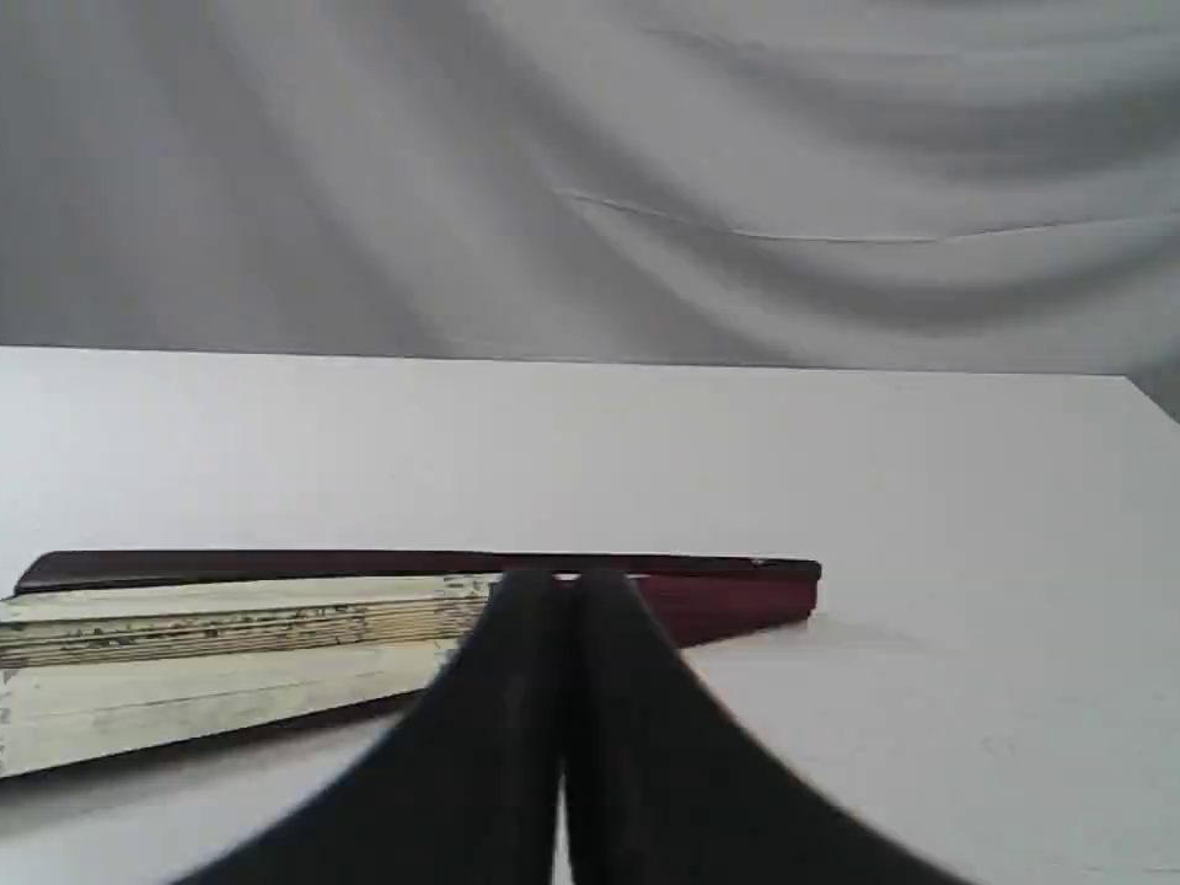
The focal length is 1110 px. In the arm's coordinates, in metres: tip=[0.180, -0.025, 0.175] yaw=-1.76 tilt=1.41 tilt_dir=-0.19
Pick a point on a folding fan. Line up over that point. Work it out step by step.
Folding fan: pixel (196, 653)
Going straight down, the gripper lands: below the image
Gap right in the image: about -0.133 m
Gap up in the image: about 0.236 m
Image right, in the arm's axes = (cos(yaw), sin(yaw)) = (cos(-1.76), sin(-1.76)) = (-0.188, -0.982)
Image up, in the arm's axes = (-sin(yaw), cos(yaw)) = (0.982, -0.188)
Move = gap right * image right + gap up * image up = -0.133 * (-0.188, -0.982) + 0.236 * (0.982, -0.188) = (0.257, 0.086) m
Goal = tip + move = (0.180, -0.025) + (0.257, 0.086) = (0.437, 0.061) m
Length of the move = sqrt(0.257^2 + 0.086^2) = 0.271 m
Lined up to begin with (within 0.02 m)? 0.271 >= 0.02, so no
